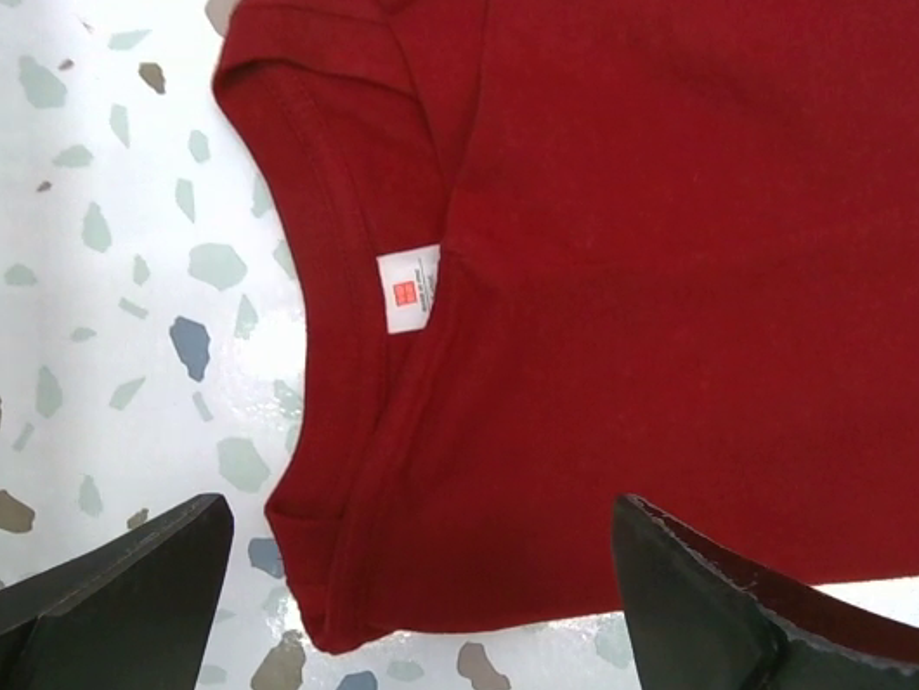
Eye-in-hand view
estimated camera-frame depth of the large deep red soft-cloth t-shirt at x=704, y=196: 20 cm
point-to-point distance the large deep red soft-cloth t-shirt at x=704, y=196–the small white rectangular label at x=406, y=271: 9 cm
